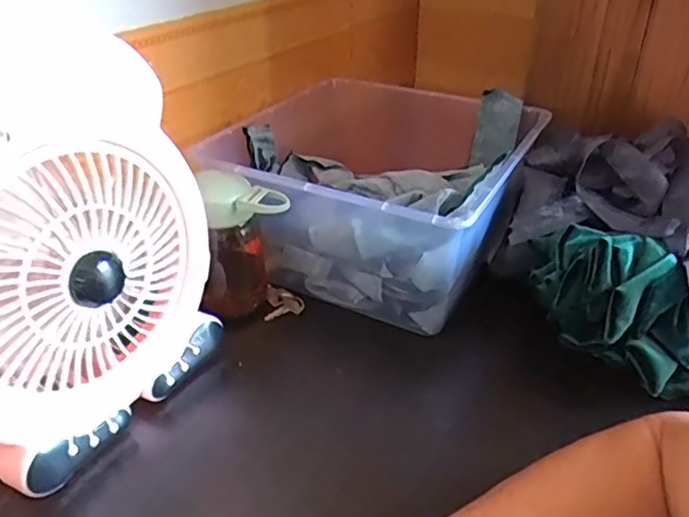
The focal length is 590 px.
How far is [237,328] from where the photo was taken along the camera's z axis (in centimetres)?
56.3

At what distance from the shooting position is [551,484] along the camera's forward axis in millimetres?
340

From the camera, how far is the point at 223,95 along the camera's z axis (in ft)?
2.141

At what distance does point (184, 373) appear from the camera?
1.641 feet

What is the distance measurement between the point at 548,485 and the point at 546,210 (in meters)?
0.298

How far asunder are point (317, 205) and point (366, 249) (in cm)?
6.0

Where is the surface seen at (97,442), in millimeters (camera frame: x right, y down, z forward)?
(-185, 137, 440)

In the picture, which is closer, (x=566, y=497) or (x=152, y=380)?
(x=566, y=497)

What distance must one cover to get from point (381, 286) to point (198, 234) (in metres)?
0.174

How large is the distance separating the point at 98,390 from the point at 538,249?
0.404 meters

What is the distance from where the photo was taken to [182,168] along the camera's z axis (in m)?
0.478

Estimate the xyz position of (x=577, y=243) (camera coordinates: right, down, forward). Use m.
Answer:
(0.210, -0.013, 0.529)

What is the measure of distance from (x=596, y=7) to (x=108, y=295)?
1.857ft

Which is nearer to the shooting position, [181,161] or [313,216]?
[181,161]

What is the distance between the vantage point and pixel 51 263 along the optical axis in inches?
15.13

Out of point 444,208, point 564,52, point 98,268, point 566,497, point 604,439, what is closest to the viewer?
point 566,497

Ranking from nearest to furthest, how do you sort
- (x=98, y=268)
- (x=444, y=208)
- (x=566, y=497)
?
(x=566, y=497) → (x=98, y=268) → (x=444, y=208)

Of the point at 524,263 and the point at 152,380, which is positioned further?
the point at 524,263

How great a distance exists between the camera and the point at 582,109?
757mm

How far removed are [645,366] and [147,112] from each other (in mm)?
441

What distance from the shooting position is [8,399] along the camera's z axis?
391 millimetres

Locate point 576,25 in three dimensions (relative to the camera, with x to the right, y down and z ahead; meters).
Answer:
(0.257, -0.258, 0.652)

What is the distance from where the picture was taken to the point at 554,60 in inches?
27.94
